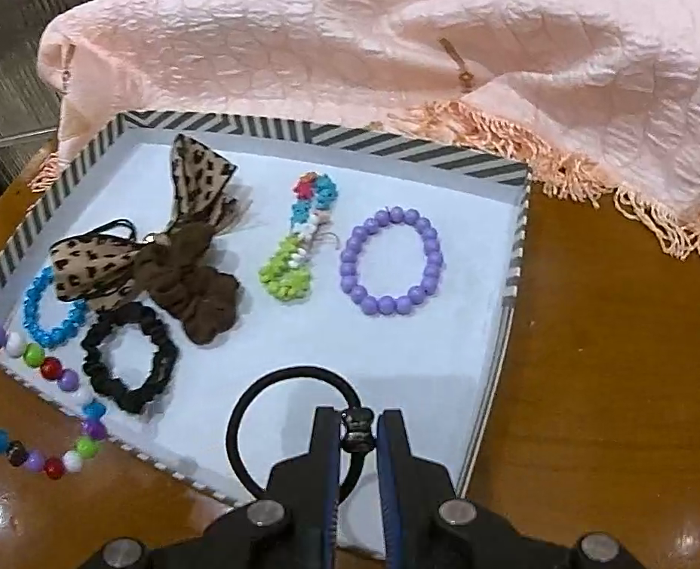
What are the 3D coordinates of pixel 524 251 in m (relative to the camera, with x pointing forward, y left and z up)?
(0.270, -0.107, 0.021)

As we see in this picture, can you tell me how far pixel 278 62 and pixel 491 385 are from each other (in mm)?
308

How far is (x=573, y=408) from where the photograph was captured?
209 millimetres

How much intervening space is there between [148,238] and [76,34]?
0.901 ft

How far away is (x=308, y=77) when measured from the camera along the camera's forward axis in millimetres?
364

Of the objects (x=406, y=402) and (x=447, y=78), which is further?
(x=447, y=78)

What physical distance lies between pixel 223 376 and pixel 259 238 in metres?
0.095

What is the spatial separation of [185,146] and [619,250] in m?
0.291

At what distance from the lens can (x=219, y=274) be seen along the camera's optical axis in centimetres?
25.3

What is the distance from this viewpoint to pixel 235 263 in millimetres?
280

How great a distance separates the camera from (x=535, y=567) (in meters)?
0.065

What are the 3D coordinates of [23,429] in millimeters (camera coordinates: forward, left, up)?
(230, 209, -90)

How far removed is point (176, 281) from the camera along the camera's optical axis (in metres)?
0.241

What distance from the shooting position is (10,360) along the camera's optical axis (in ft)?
0.840

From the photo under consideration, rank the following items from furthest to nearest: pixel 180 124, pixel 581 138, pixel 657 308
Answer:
pixel 180 124 → pixel 581 138 → pixel 657 308

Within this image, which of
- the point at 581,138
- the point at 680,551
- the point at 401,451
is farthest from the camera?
the point at 581,138

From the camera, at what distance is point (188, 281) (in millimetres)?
248

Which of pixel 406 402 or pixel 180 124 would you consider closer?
pixel 406 402

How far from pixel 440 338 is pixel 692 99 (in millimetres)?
229

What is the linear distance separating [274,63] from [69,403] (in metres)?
0.302

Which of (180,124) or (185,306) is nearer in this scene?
(185,306)

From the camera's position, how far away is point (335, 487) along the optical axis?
88mm

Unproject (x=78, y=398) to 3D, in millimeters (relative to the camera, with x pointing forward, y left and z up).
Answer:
(235, 162, -66)
